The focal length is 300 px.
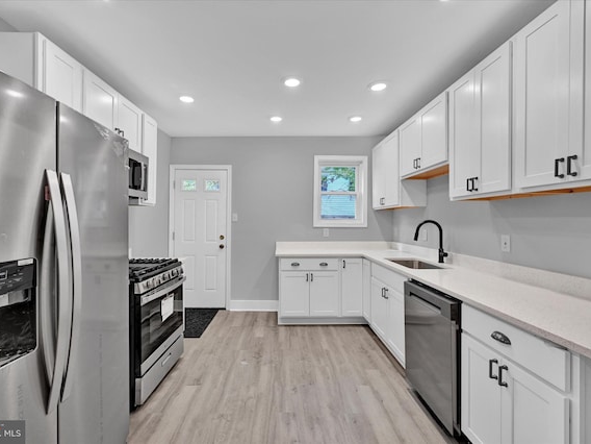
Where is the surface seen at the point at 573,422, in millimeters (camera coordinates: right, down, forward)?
(970, 699, 1070)

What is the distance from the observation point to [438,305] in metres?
1.86

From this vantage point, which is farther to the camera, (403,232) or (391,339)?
(403,232)

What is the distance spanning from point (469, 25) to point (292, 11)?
3.69 feet

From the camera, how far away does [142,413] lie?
198cm

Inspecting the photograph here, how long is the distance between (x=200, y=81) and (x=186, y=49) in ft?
1.67

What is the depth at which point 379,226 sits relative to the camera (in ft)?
14.5

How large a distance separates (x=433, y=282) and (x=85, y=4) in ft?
8.85

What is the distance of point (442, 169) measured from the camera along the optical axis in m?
2.73

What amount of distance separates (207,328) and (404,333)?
2.30 metres

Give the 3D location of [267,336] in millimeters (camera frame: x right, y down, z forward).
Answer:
(-318, 1304, 3393)

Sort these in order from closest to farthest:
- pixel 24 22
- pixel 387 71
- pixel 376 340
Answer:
1. pixel 24 22
2. pixel 387 71
3. pixel 376 340

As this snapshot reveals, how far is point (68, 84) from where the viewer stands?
1826mm

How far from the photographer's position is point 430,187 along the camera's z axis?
336 centimetres

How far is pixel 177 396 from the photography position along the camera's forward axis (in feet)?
7.14

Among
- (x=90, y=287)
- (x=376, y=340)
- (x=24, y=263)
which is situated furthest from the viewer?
(x=376, y=340)

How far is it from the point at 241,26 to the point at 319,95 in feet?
3.94

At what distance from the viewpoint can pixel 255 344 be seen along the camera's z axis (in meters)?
3.16

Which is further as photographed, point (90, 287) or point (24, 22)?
point (24, 22)

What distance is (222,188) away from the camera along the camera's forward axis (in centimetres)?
444

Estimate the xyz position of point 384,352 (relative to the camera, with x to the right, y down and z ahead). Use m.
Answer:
(0.88, 1.30, 2.99)

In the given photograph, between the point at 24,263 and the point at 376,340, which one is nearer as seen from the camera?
the point at 24,263

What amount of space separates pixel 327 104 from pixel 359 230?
1.94 metres
